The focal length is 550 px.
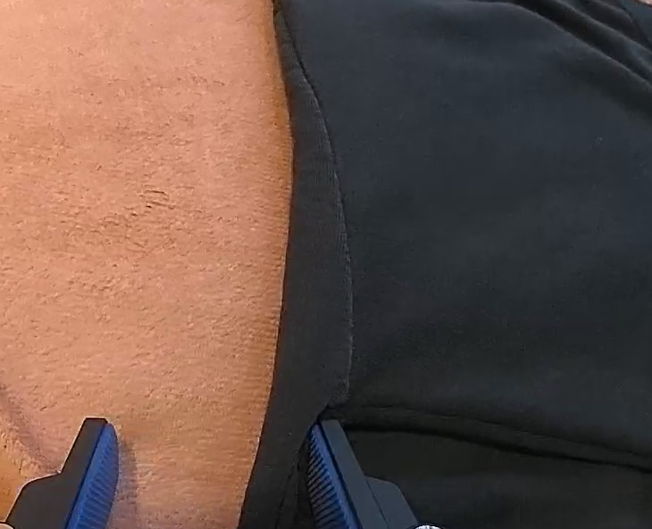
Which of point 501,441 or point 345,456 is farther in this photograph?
point 501,441

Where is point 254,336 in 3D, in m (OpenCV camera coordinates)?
(-0.018, 0.018, 0.136)

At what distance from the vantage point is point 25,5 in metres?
0.168

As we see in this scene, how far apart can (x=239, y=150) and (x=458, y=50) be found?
0.109 m

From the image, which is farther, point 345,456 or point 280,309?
point 280,309

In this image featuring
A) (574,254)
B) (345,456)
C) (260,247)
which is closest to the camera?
(345,456)

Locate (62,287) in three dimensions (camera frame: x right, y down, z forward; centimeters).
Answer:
(-6.6, 0.6, 12.5)

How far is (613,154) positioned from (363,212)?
0.436 feet

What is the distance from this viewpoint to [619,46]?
27.3 cm

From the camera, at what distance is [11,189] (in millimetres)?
133

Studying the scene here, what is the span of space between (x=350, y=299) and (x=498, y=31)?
0.529 feet

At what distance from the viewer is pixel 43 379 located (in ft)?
0.371

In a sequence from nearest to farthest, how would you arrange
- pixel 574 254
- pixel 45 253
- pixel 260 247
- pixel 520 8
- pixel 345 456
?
pixel 345 456
pixel 45 253
pixel 260 247
pixel 574 254
pixel 520 8

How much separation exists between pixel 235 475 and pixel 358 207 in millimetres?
83

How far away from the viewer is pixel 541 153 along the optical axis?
19.7cm

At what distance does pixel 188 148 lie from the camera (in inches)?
6.22

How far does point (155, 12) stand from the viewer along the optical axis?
18.3 cm

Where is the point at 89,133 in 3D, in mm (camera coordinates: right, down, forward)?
(-70, -41, 150)

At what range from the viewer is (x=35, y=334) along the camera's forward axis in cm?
11.8

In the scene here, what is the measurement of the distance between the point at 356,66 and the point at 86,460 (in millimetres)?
157

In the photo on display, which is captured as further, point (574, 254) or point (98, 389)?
point (574, 254)

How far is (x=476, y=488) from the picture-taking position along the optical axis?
0.420 ft

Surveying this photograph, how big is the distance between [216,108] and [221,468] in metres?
0.111
